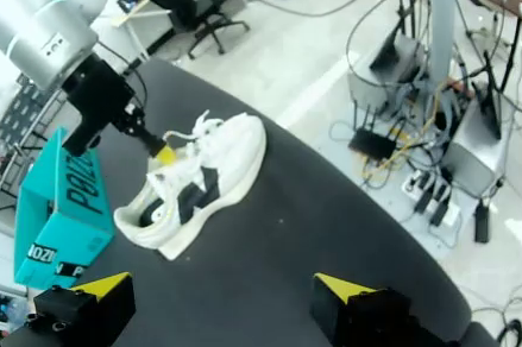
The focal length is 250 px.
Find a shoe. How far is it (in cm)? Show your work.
Location: (214, 170)
Opposite edges: (151, 247), (239, 114)
Apparent span = √((239 − 151)² + (247 − 114)²) = 159 px
Physical span ≈ 26.1 cm
Depth = focal length × physical span ÷ apparent span = 250 × 26.1 ÷ 159 = 41.0 cm
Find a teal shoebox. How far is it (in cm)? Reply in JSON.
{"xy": [63, 220], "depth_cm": 42.0}
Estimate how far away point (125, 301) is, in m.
0.09
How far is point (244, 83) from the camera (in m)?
1.75
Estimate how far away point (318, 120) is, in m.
1.29
